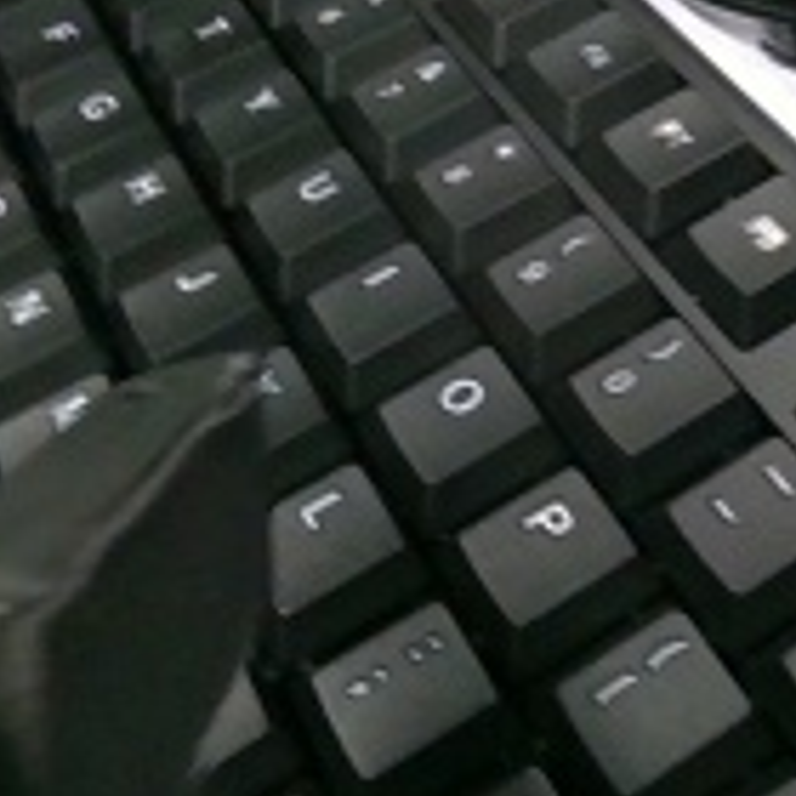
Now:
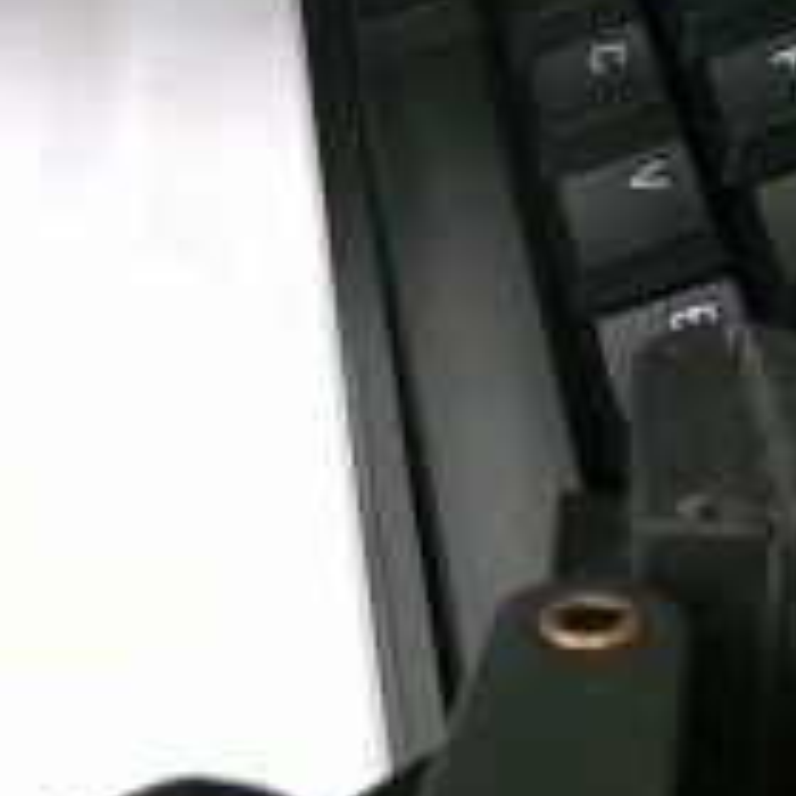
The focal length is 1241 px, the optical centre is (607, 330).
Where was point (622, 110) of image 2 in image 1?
out of view
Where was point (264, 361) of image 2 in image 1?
out of view
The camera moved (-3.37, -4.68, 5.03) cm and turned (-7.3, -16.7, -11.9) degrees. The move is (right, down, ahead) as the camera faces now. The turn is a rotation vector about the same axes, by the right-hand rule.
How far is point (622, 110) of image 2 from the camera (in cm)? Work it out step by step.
In image 1: out of view, so can't triangulate
Depth ≈ 13.9 cm
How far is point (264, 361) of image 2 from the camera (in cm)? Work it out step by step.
In image 1: out of view, so can't triangulate
Depth ≈ 15.2 cm
